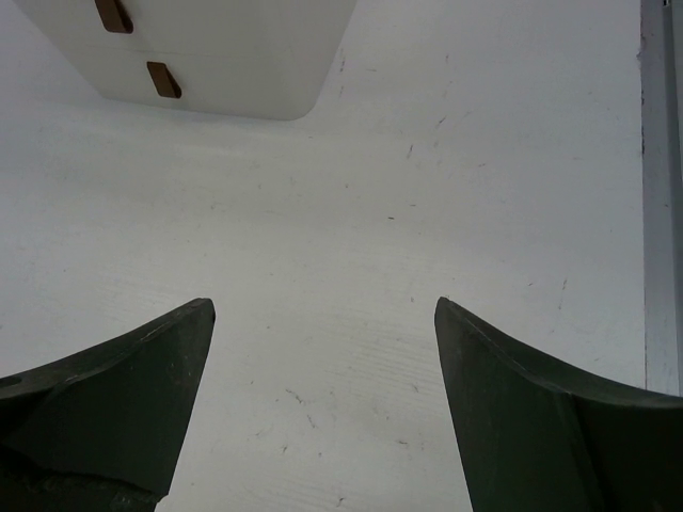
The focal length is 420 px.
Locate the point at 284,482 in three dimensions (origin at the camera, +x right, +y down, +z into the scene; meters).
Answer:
(-0.039, 0.152, 0.285)

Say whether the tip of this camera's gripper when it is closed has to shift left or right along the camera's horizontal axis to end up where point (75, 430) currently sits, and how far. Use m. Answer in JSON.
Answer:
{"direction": "left", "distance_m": 0.041}

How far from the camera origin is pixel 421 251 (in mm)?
335

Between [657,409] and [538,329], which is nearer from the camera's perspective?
[657,409]

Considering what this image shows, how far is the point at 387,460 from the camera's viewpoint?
28.0 cm

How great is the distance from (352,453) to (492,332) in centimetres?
21.0

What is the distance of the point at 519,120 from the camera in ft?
1.21

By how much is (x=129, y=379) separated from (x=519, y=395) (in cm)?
8.2

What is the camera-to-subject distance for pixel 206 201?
1.282 feet

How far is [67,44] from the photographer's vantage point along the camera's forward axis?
1.295 ft

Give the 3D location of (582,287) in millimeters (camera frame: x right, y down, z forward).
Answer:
(175, 18, 302)

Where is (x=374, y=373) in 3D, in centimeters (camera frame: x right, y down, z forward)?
(2.3, 8.1, 30.4)

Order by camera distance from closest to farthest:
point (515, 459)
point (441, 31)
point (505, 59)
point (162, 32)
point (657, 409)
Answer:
point (657, 409), point (515, 459), point (162, 32), point (505, 59), point (441, 31)

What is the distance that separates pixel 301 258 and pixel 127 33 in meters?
0.23

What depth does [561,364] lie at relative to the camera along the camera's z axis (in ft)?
0.29

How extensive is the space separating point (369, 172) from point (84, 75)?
32.6cm

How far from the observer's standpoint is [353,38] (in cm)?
44.4

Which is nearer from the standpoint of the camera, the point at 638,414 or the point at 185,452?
the point at 638,414

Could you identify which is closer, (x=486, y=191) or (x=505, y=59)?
(x=486, y=191)

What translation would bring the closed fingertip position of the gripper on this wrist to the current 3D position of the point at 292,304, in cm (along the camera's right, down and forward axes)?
(-3.3, 1.7, 18.6)

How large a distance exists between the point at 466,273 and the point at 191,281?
22.9 cm

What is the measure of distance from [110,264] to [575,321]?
39.0 centimetres

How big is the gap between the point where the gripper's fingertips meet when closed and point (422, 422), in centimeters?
17.6

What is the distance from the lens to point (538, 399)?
0.07 m

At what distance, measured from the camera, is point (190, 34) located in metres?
0.34

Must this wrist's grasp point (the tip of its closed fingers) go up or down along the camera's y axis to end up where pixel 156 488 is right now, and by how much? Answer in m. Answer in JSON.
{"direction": "down", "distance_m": 0.041}

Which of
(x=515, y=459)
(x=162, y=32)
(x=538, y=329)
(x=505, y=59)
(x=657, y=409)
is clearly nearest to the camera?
(x=657, y=409)
